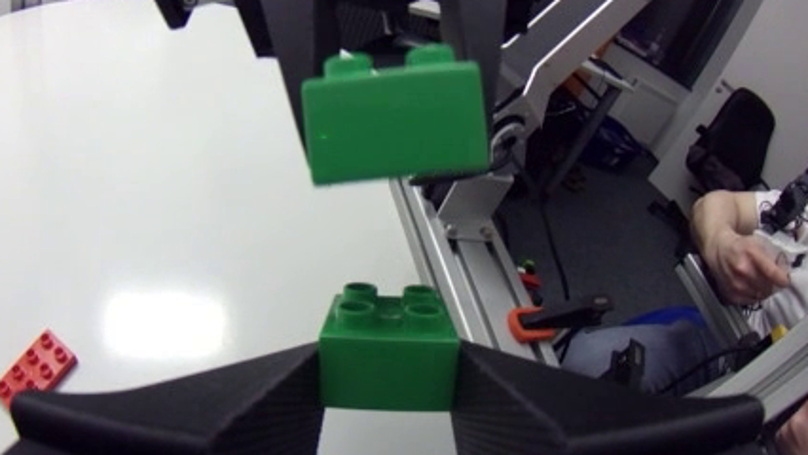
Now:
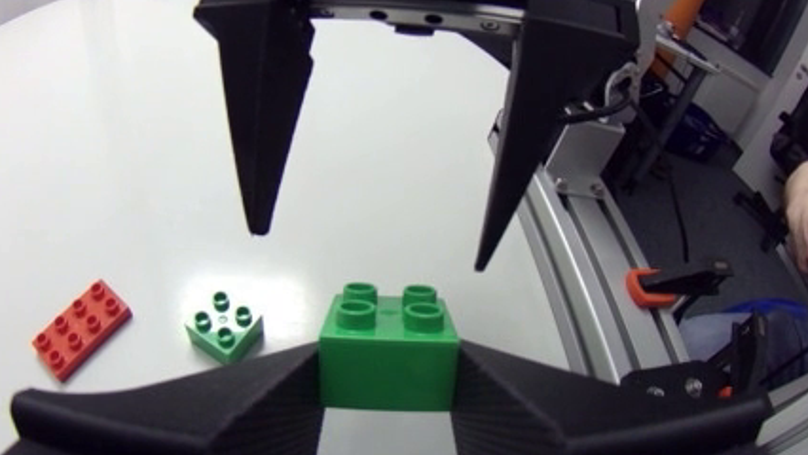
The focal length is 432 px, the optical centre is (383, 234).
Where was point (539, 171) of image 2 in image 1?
[433, 216]
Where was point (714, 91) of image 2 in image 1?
[629, 107]
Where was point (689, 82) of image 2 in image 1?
[603, 99]
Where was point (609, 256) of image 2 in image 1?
[493, 296]
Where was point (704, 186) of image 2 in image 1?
[618, 197]
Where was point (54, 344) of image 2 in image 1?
[13, 390]
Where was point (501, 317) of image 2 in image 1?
hidden
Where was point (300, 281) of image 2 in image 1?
[219, 326]
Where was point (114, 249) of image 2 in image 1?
[56, 298]
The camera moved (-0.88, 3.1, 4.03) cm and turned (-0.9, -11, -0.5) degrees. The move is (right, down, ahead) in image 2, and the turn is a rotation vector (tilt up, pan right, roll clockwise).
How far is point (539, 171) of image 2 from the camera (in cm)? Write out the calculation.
In image 1: (433, 216)
Lens distortion: too large to triangulate
Estimated depth ≈ 33.2 cm
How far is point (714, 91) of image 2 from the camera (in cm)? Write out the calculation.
In image 1: (629, 107)
Lens distortion: too large to triangulate
Estimated depth ≈ 217.4 cm
